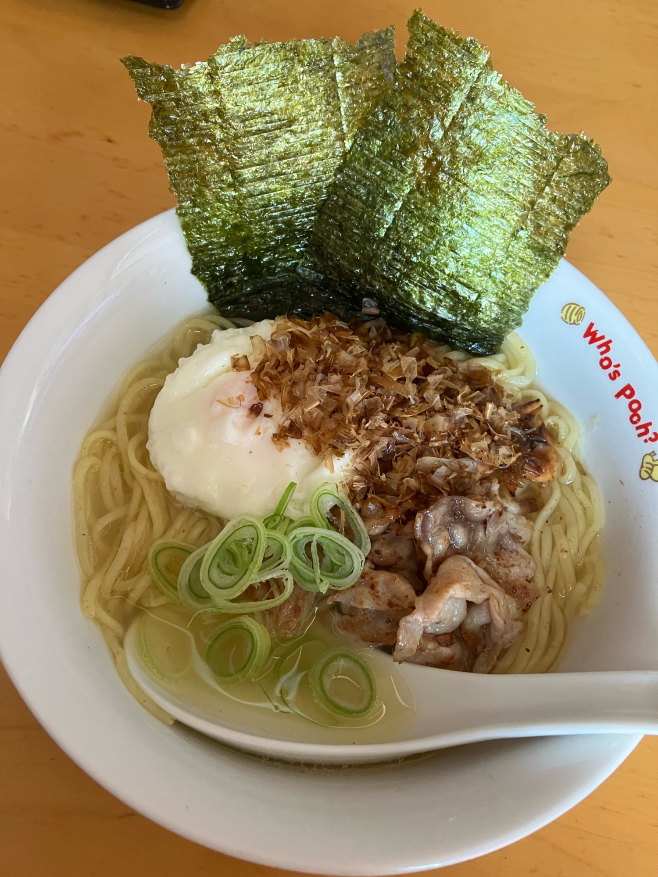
The real-world width of the cooked pork meat located at (468, 592) is close to 3 centimeters.
Measured across, the nori seaweed sheet located at (453, 197) comes to 9 centimeters.
The distance between the lens and the nori seaweed sheet located at (453, 197) is 20 centimeters.
The depth at the cooked pork meat located at (468, 592) is 19 centimeters.
